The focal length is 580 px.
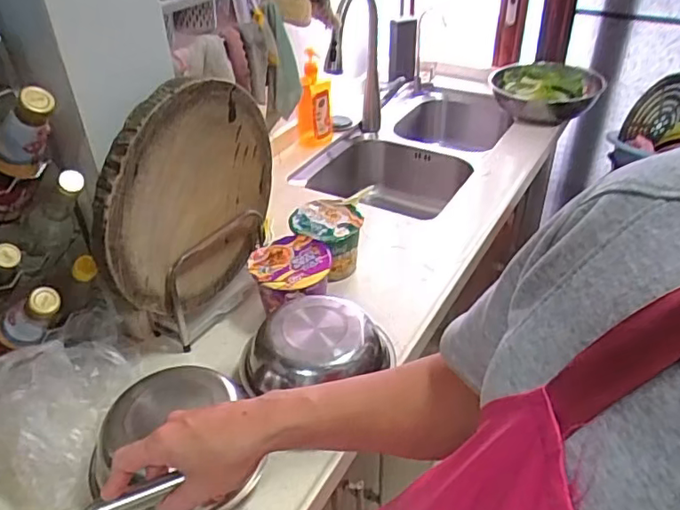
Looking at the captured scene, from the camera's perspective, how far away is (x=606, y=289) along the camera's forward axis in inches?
10.65

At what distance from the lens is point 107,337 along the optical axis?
3.012ft

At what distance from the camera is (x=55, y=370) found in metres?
0.819

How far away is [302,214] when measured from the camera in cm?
112.0

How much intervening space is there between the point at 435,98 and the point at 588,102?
545mm

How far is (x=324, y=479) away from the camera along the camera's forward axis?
0.768 metres

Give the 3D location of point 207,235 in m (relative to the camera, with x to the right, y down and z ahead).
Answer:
(-0.216, -0.031, 0.953)

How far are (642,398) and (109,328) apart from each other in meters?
0.868

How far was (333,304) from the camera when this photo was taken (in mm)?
894

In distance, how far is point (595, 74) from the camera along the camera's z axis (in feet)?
5.933

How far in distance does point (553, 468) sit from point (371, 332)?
69.7 centimetres

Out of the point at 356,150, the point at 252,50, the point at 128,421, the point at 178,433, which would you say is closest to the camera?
the point at 178,433

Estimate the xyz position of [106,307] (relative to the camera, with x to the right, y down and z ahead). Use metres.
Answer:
(-0.366, 0.083, 0.912)

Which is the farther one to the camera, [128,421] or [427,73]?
[427,73]

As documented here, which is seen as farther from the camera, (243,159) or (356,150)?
(356,150)

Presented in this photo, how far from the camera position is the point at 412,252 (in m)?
1.234

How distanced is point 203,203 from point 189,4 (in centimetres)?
41.0

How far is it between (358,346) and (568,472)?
57.5 centimetres

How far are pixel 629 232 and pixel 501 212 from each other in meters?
1.083

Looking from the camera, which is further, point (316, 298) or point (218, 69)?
point (218, 69)

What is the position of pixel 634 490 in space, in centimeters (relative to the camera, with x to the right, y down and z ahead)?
(11.0, 8.8, 21.9)

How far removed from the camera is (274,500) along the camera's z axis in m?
0.757

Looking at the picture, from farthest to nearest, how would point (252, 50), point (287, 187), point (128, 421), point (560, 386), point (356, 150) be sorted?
point (356, 150)
point (287, 187)
point (252, 50)
point (128, 421)
point (560, 386)
